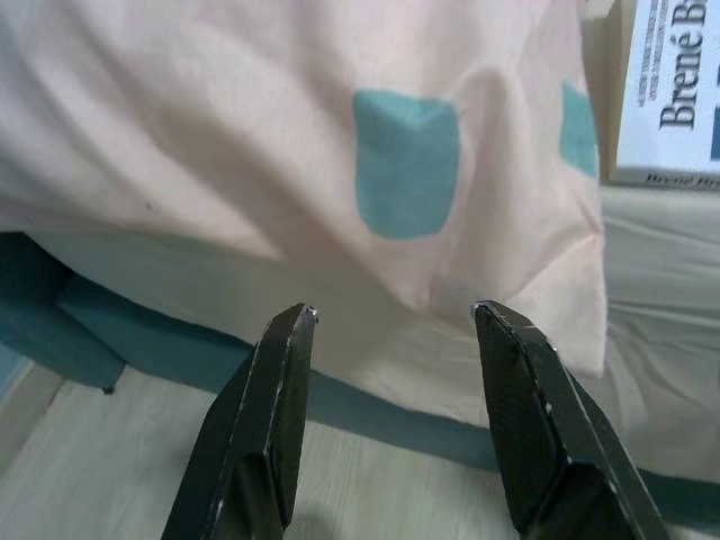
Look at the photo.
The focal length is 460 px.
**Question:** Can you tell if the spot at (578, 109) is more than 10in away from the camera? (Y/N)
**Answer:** N.

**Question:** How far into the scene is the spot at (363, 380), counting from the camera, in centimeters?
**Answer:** Roughly 35.1cm.

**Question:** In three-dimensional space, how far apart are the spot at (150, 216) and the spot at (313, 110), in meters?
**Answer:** ~0.094m

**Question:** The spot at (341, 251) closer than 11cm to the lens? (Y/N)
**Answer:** N.

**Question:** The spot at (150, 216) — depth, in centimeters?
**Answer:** Looks like 19.3cm.

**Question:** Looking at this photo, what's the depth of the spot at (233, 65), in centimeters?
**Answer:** About 14.7cm from the camera.

